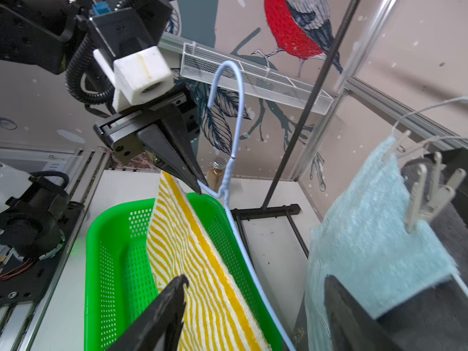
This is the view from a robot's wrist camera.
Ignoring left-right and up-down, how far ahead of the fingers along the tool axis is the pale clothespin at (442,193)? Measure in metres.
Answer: Around 0.107 metres to go.
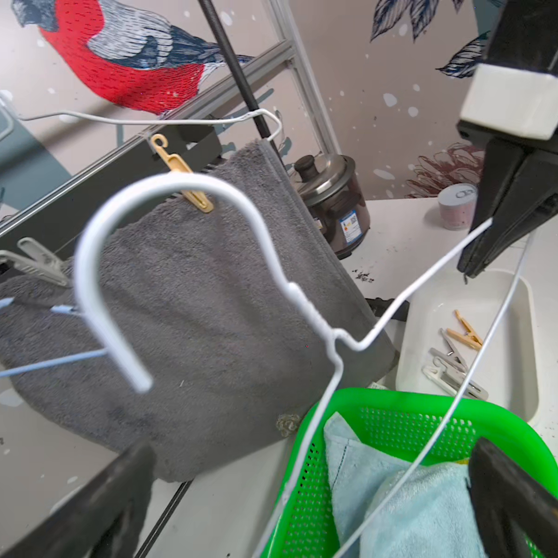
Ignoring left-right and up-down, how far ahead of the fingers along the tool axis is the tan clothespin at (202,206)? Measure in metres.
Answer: Around 0.248 metres to go.
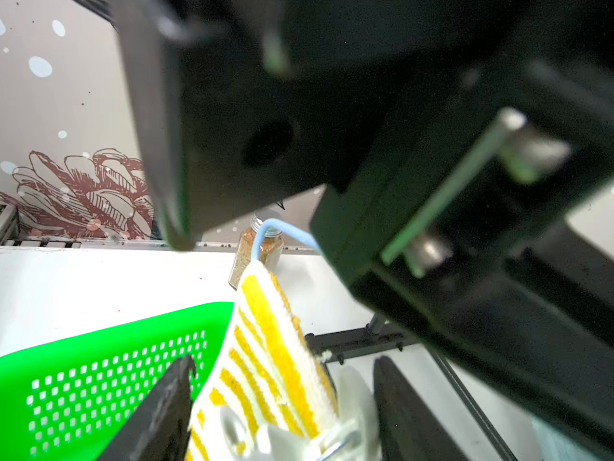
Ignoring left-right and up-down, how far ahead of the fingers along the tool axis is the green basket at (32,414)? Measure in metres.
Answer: Around 0.078 metres to go.
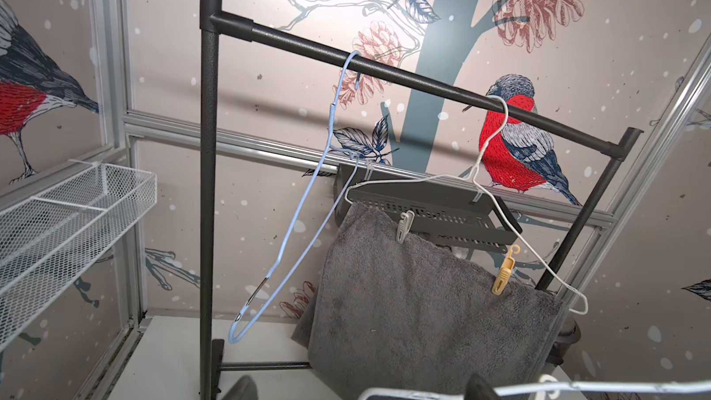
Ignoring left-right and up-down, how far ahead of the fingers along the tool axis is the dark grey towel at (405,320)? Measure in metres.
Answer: Around 0.327 metres to go.
